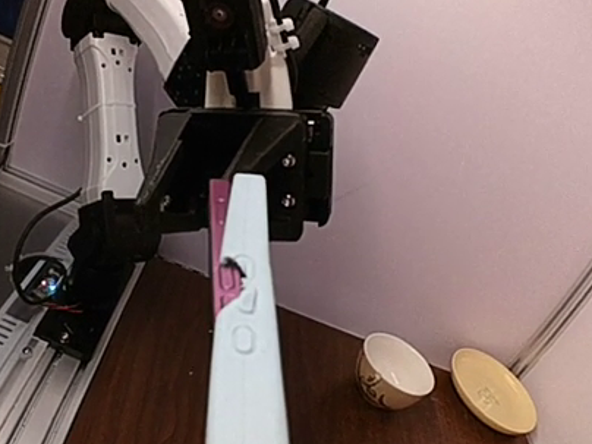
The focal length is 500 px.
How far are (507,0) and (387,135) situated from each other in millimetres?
271

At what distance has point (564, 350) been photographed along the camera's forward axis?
81.2cm

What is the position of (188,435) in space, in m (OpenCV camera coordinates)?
(-0.108, 0.220, 0.470)

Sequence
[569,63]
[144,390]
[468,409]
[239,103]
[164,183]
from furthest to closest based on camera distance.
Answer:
[468,409] > [569,63] > [144,390] > [239,103] > [164,183]

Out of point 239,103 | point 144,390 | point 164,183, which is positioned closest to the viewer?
point 164,183

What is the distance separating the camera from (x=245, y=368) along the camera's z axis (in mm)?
75

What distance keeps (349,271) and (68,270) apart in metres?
0.436

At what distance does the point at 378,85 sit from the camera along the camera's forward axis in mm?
677

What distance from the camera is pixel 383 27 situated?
0.640 meters

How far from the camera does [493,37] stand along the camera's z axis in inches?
25.46

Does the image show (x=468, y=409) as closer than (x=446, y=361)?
Yes

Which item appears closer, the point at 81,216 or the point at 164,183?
the point at 164,183

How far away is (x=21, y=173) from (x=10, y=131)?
0.071 metres

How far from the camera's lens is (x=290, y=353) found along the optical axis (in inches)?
26.34

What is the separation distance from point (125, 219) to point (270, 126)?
298mm

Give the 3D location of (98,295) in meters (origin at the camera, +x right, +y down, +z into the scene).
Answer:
(-0.226, 0.084, 0.537)

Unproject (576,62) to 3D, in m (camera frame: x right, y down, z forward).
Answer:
(0.435, -0.247, 0.661)

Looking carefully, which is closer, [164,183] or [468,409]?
[164,183]

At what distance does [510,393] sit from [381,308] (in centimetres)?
29.8

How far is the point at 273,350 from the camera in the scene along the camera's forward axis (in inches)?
3.23

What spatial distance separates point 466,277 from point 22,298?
0.684 m

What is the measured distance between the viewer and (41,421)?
0.394 metres

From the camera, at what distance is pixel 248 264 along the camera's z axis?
0.110m
